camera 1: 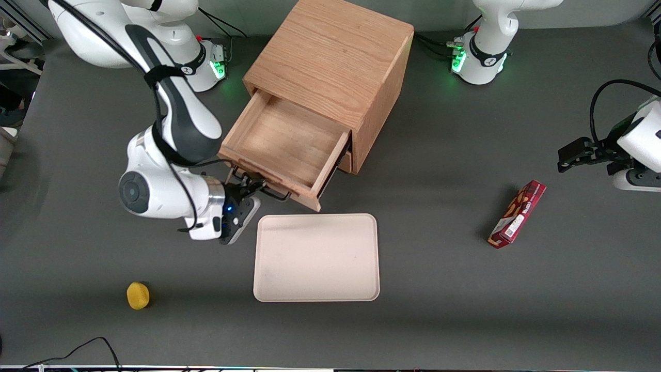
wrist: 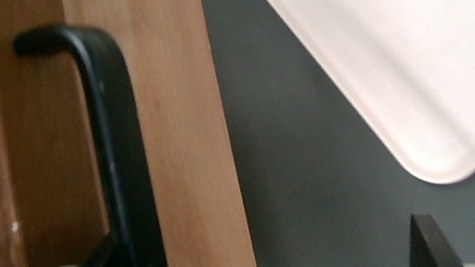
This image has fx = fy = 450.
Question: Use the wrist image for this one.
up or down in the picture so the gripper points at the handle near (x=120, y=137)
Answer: Up

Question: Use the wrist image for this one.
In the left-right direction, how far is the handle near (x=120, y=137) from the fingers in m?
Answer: Left by 0.041 m

